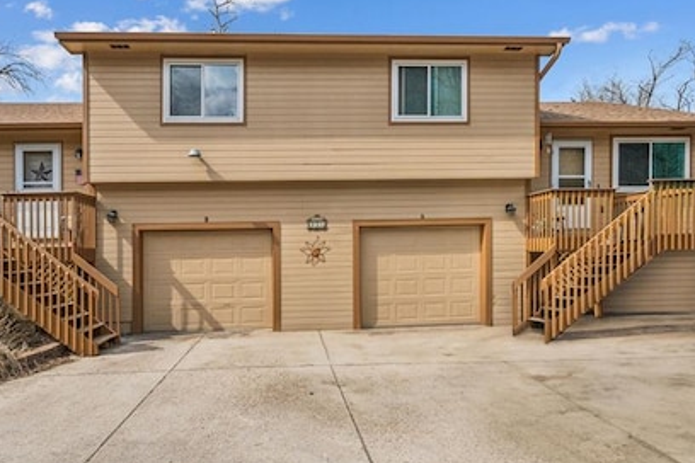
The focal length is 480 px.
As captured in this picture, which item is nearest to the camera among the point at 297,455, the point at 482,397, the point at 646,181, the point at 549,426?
the point at 297,455

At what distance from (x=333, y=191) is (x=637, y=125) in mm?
6463

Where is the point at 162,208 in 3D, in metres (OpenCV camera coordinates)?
(-3.51, -0.43, 8.82)

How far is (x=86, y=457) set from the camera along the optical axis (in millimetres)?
3567

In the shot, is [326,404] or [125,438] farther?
[326,404]

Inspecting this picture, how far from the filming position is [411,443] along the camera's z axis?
13.0ft

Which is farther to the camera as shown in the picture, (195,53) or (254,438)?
(195,53)

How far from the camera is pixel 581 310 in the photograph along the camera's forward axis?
8317 millimetres

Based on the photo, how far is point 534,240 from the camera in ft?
31.6

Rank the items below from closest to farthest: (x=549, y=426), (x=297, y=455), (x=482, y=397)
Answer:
(x=297, y=455)
(x=549, y=426)
(x=482, y=397)

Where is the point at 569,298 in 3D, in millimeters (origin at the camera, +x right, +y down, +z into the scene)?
(3629, 1125, 8357)

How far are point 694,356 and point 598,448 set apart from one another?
4363 millimetres

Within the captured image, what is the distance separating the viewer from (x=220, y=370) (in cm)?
614

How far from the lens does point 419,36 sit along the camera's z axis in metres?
8.99

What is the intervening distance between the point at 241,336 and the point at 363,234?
10.0 ft

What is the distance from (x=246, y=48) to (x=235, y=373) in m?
5.80

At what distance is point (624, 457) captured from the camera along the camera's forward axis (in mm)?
3840

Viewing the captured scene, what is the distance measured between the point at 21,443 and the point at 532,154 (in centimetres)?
916

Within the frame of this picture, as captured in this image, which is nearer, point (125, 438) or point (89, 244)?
point (125, 438)

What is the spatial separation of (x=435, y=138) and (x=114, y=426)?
7.32 meters

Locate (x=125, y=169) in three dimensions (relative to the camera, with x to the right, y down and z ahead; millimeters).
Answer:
(-4049, -1128, 8418)

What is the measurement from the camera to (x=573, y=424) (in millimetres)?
4510

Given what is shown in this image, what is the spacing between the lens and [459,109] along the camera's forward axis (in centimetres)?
951
